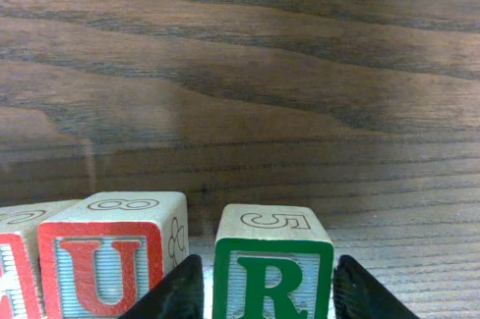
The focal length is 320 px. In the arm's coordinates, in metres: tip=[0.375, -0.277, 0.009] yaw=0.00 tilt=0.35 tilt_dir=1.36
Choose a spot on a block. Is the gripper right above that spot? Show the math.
Block: pixel (273, 264)
Spot straight below the gripper: (262, 274)
Offset right in the picture ≈ 0.002 m
Offset up in the picture ≈ 0.010 m
Picture right, in the arm's axes = (cos(yaw), sin(yaw)) = (cos(0.00), sin(0.00)) = (1.000, 0.000)
Picture up, in the arm's axes = (-sin(yaw), cos(yaw)) = (0.000, 1.000)
Move = offset right * picture right + offset up * picture up = 0.002 * (1.000, 0.000) + 0.010 * (0.000, 1.000) = (0.002, 0.010) m
New position = tip + move = (0.375, -0.277) + (0.002, 0.010) = (0.377, -0.267) m
Length of the move = sqrt(0.002^2 + 0.010^2) = 0.010 m
Lined up (within 0.02 m)? 0.010 < 0.02, so yes
